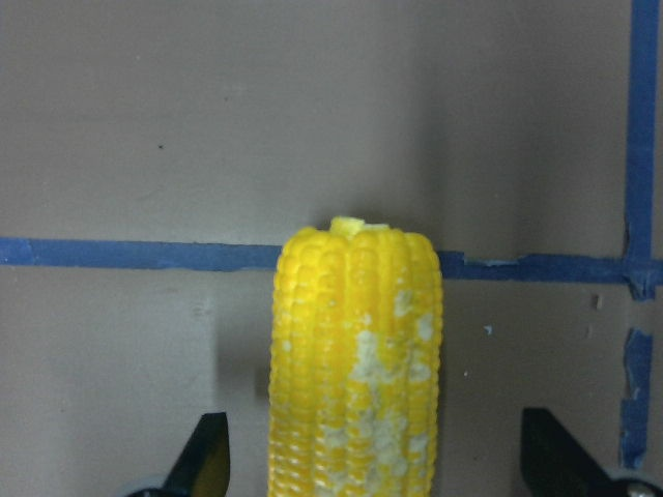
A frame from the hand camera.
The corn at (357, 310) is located 2.0 in from the end effector's fingertips.
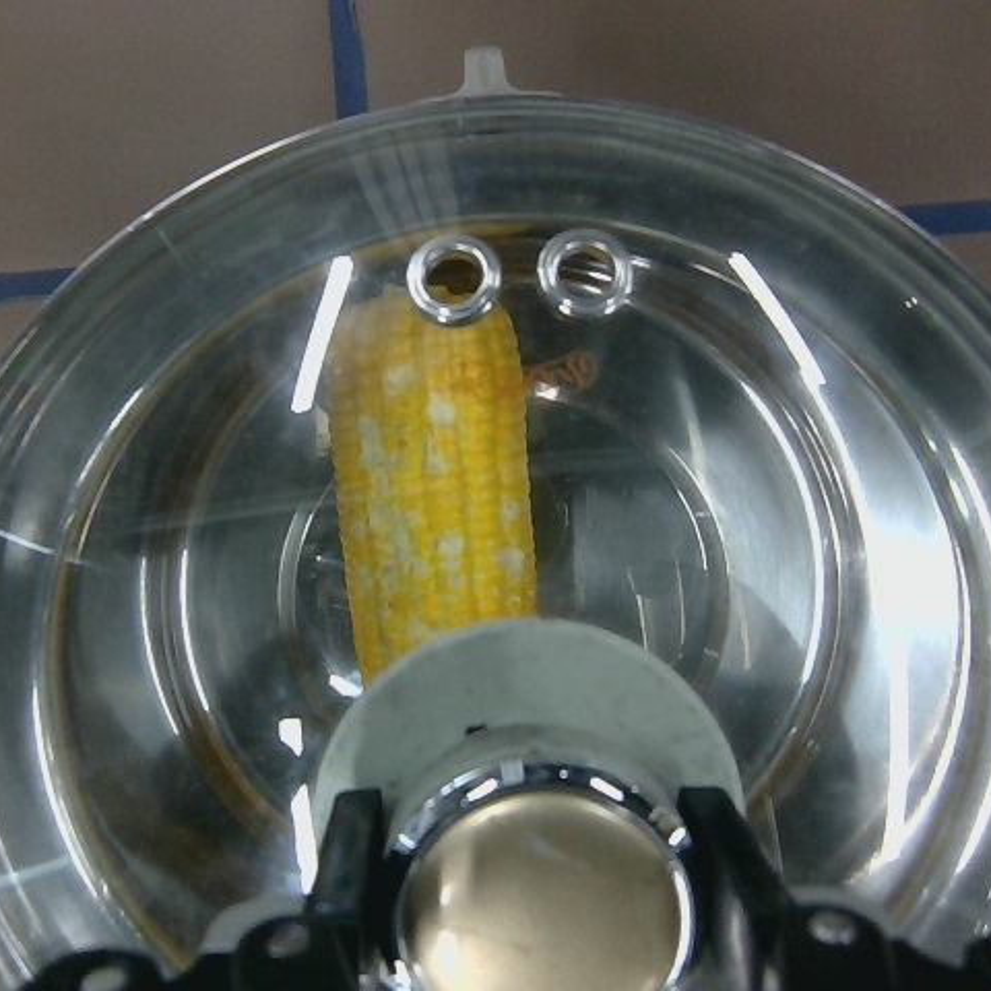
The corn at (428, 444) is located 3.7 in from the end effector's fingertips.
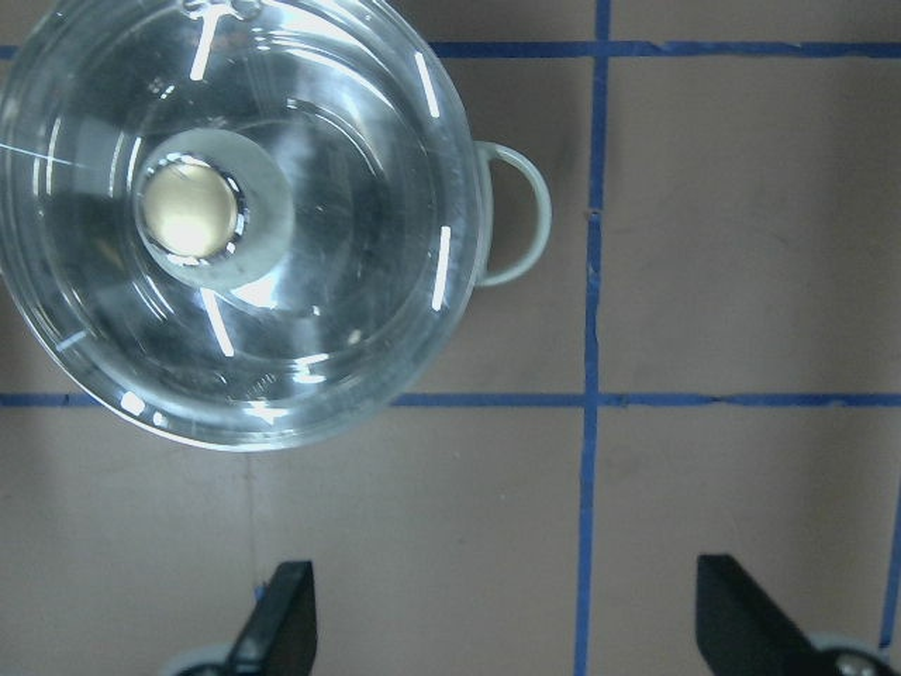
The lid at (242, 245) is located 7.0 in from the end effector's fingertips.
